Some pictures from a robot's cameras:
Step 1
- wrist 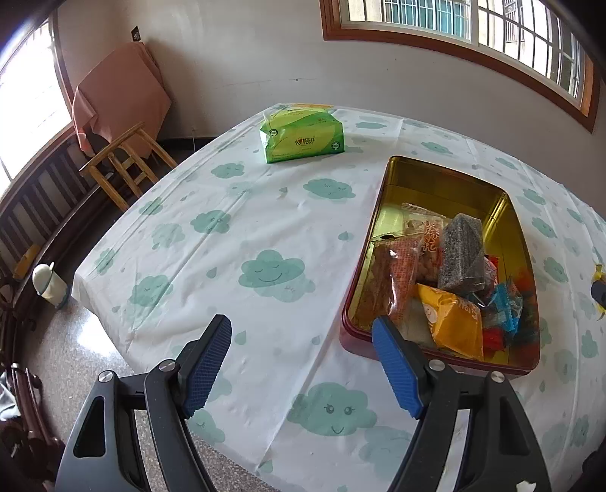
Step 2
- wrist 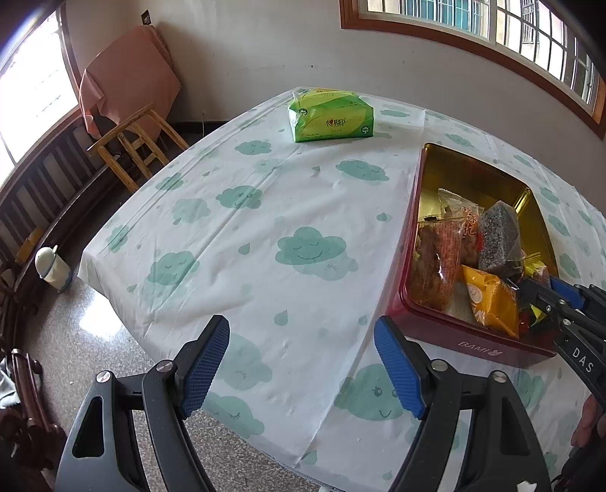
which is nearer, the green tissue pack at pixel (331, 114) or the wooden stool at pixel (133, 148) the green tissue pack
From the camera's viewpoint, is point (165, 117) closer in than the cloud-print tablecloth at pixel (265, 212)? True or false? false
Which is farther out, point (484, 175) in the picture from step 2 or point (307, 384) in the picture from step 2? point (484, 175) in the picture from step 2
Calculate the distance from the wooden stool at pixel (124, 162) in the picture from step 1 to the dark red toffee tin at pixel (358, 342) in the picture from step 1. ~115.1 cm
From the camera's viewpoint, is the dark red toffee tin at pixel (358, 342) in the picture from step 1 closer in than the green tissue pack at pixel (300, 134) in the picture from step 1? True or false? true
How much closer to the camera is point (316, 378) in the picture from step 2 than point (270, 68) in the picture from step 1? 90.6 cm
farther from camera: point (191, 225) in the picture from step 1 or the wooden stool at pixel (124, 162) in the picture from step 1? the wooden stool at pixel (124, 162) in the picture from step 1
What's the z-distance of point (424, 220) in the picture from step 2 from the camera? ~19.1 cm
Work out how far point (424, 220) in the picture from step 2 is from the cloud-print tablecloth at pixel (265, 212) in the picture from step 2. ~16.8 cm
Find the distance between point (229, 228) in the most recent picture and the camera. ~25.1 cm
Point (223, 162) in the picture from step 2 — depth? ~33.8 cm
